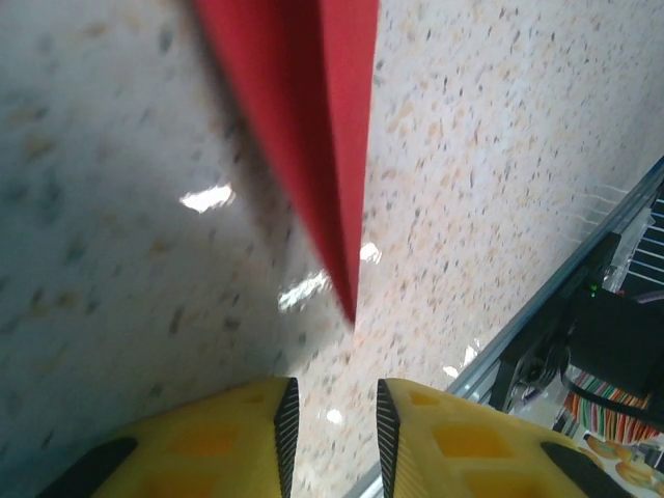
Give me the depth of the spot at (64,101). 1.8 inches
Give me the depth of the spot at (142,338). 2.5 inches
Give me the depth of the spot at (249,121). 2.5 inches
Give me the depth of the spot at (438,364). 6.7 inches
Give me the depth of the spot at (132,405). 2.7 inches
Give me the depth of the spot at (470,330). 7.1 inches
